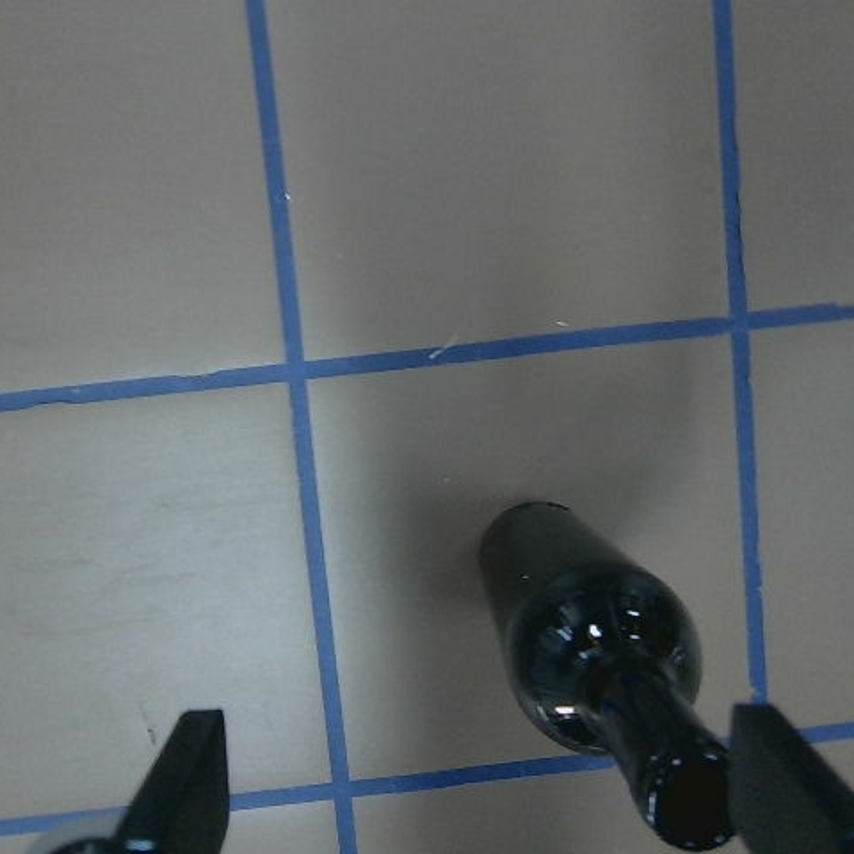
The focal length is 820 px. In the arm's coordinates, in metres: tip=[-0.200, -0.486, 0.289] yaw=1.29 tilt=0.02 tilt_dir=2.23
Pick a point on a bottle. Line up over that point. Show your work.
Bottle: at (600, 641)
Where the gripper would land: (425, 486)
Offset right in the image ≈ 0.055 m
Offset up in the image ≈ -0.028 m
Image right, in the arm's axes = (cos(yaw), sin(yaw)) = (cos(1.29), sin(1.29)) = (0.277, 0.961)
Image up, in the arm's axes = (-sin(yaw), cos(yaw)) = (-0.961, 0.277)
Move = offset right · image right + offset up · image up = 0.055 · (0.277, 0.961) + (-0.028) · (-0.961, 0.277) = (0.042, 0.045) m
Target = tip + move = (-0.200, -0.486) + (0.042, 0.045) = (-0.158, -0.441) m
Distance to move = √(0.042² + 0.045²) = 0.062 m
Lined up to begin with (within 0.02 m)? 0.062 ≥ 0.02, so no
